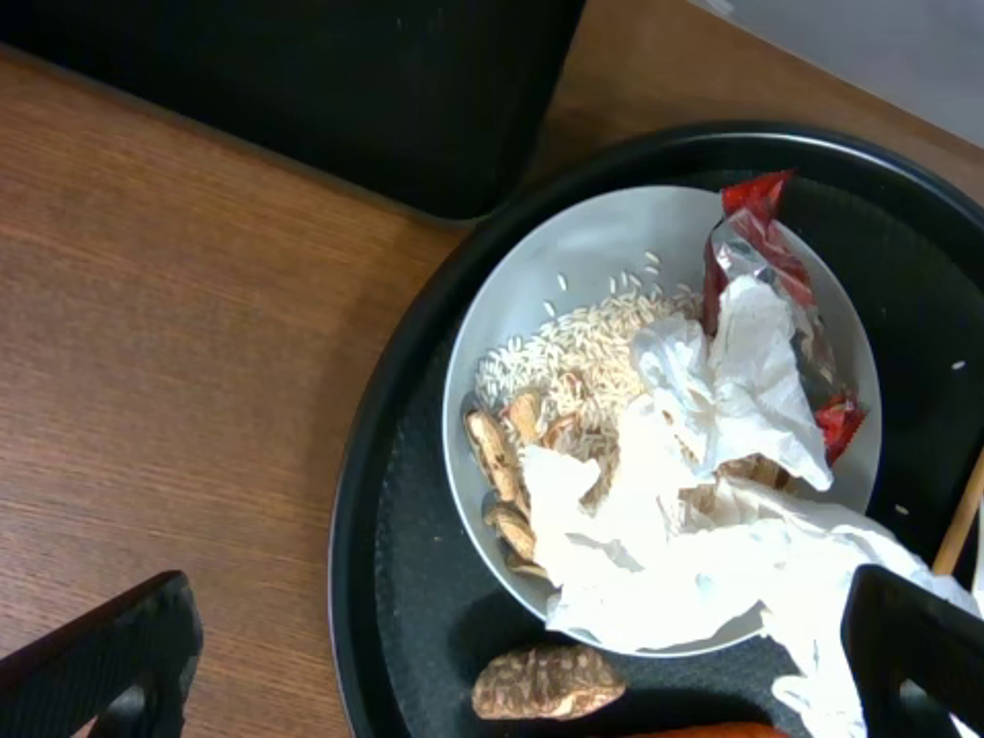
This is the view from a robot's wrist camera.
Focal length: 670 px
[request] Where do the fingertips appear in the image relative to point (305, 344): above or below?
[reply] below
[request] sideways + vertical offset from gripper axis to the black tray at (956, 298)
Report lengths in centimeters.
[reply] 20.7 centimeters right, 3.6 centimeters down
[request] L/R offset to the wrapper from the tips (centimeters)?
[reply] 8.6 centimeters right
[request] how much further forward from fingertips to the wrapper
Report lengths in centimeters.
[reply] 17.8 centimeters
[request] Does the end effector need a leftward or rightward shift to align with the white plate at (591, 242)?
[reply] right
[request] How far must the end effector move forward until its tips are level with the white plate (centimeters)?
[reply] 19.5 centimeters
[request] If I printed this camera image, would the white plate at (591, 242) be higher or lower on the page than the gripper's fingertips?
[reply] higher
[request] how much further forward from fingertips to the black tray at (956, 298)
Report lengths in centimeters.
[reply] 23.2 centimeters
